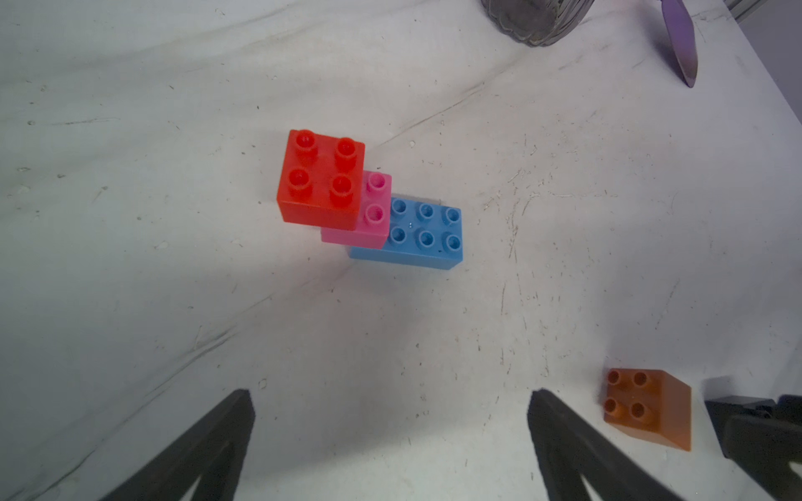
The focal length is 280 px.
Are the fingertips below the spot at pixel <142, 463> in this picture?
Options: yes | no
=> no
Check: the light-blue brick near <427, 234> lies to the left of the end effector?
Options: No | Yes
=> No
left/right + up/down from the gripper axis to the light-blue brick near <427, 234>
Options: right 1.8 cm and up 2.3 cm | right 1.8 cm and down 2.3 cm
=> right 1.8 cm and up 2.3 cm
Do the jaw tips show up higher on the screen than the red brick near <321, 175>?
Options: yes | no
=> no
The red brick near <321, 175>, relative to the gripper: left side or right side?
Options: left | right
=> left
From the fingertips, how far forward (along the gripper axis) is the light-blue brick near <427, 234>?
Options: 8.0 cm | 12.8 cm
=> 8.0 cm
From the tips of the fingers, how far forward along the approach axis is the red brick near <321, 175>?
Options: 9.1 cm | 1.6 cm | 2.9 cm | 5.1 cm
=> 5.1 cm
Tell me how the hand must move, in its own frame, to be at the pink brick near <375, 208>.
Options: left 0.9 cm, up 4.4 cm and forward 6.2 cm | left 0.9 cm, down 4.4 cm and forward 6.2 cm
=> left 0.9 cm, up 4.4 cm and forward 6.2 cm
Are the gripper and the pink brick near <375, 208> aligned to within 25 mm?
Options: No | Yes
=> No
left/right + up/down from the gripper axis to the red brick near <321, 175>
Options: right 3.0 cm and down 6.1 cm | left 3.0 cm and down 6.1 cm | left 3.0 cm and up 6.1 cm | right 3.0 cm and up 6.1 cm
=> left 3.0 cm and up 6.1 cm
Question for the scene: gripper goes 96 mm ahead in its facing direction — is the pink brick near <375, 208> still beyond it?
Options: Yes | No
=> No
